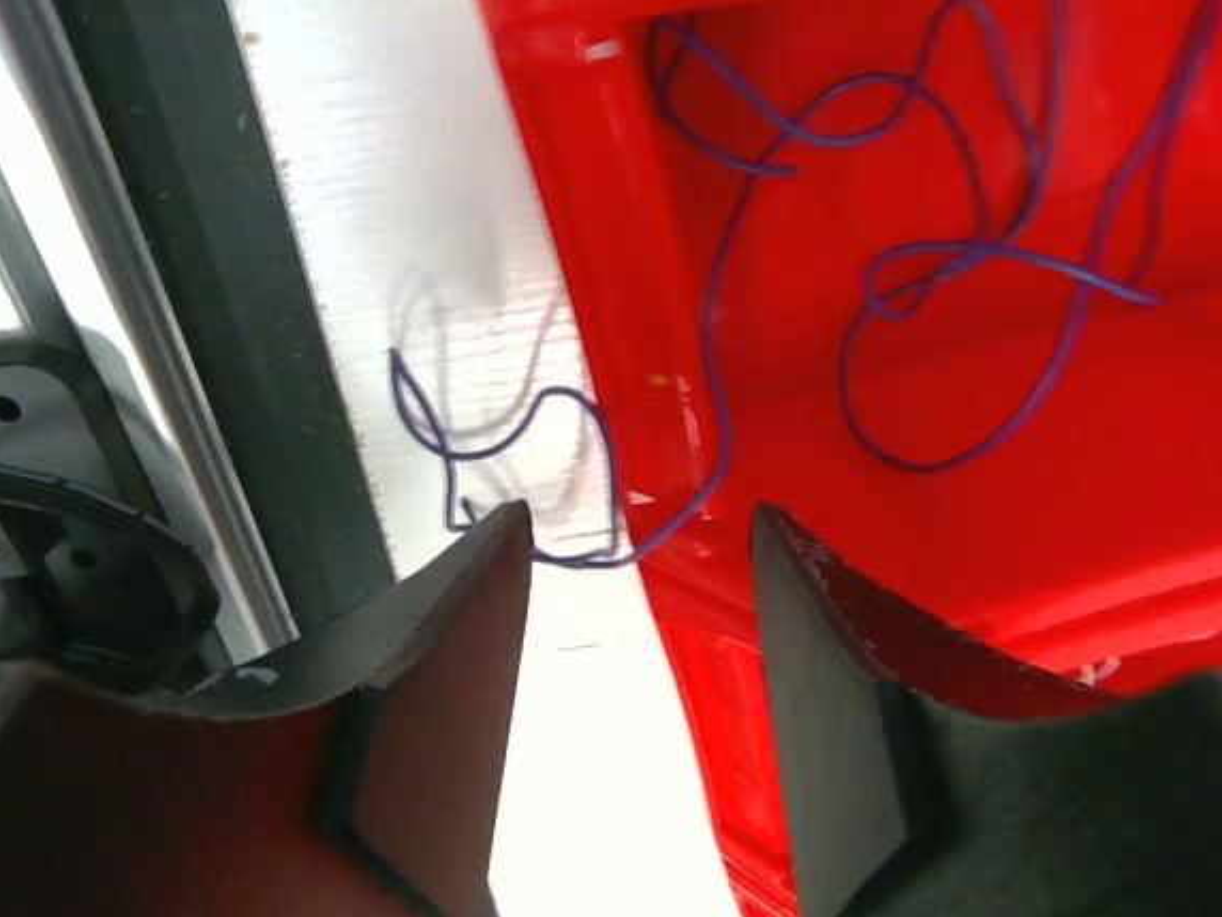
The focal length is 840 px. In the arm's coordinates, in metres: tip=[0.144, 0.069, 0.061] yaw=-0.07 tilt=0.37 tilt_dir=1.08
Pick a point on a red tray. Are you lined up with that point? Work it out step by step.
Red tray: pixel (1139, 537)
Going straight down, the gripper lands at: (626, 462)
Error right in the picture ~ 0.088 m
Error up in the picture ~ -0.002 m
Picture right, in the arm's axes = (cos(yaw), sin(yaw)) = (cos(-0.07), sin(-0.07)) = (0.998, -0.070)
Picture up, in the arm's axes = (-sin(yaw), cos(yaw)) = (0.070, 0.998)
Move = error right * picture right + error up * picture up = 0.088 * (0.998, -0.070) + (-0.002) * (0.070, 0.998) = (0.088, -0.008) m
New position = tip + move = (0.144, 0.069) + (0.088, -0.008) = (0.232, 0.061) m
Distance to move = sqrt(0.088**2 + (-0.008)**2) = 0.088 m
Lined up (within 0.02 m)? 0.088 >= 0.02, so no
